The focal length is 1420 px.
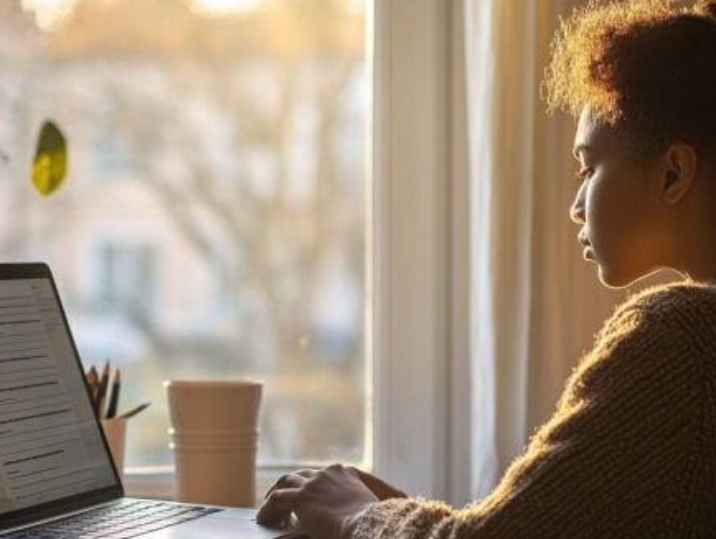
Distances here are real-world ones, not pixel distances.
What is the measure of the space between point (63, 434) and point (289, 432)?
2.20ft

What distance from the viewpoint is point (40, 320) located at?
1535 mm

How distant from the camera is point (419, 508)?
110cm

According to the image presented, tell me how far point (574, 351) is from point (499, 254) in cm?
16

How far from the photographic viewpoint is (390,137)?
2091mm

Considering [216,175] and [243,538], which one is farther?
[216,175]

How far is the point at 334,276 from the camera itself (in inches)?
83.8

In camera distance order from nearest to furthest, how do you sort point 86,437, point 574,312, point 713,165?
point 713,165 < point 86,437 < point 574,312

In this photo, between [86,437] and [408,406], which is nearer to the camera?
[86,437]

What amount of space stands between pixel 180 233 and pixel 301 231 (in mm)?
181

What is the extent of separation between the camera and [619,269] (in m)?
1.21

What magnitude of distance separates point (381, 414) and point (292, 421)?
0.14 metres

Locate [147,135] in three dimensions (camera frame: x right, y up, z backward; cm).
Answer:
(-32, 20, -213)

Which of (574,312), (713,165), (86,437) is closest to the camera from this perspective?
(713,165)

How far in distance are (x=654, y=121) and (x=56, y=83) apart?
3.98 ft

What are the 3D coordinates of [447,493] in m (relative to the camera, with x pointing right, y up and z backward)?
(0.13, -0.33, -2.05)

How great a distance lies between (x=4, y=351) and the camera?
1.46 metres

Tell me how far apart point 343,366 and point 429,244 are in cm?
23

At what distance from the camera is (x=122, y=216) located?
7.00 feet

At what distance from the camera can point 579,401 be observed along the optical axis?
1022 mm

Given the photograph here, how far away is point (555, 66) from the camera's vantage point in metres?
1.47

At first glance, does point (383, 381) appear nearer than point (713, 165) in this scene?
No

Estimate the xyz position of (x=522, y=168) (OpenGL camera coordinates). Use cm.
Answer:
(22, 13, -187)
